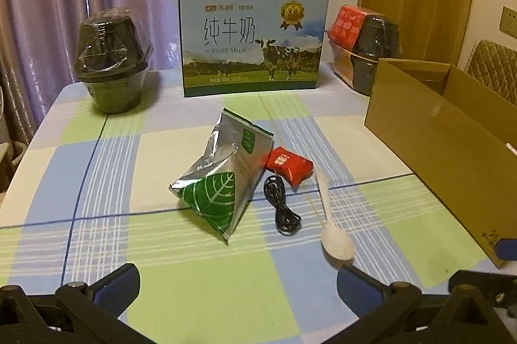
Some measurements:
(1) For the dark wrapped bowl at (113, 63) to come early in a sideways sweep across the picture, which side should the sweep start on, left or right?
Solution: Left
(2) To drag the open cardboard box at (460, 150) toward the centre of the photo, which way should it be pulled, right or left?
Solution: Left
